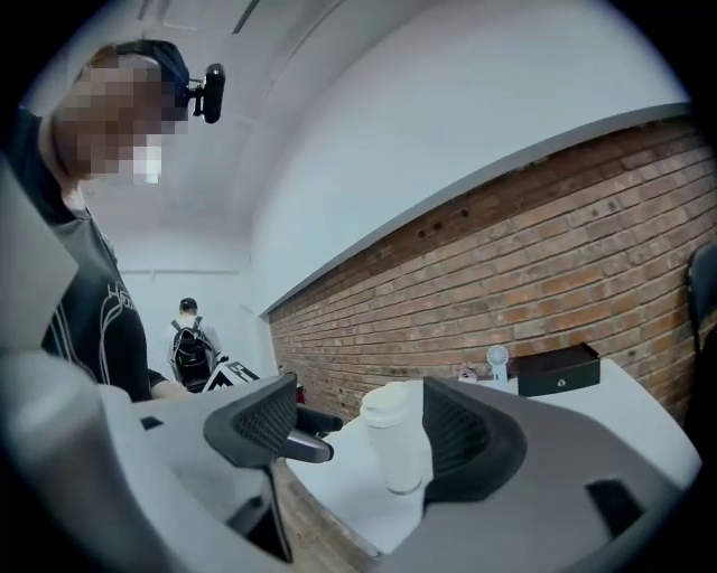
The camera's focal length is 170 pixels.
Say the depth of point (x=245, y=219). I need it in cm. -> 237.2
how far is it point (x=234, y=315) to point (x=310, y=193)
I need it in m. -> 1.869
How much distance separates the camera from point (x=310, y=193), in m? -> 1.050
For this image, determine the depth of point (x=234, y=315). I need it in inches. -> 76.1
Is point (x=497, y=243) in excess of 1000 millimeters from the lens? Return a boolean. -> false
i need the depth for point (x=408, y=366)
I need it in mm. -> 710
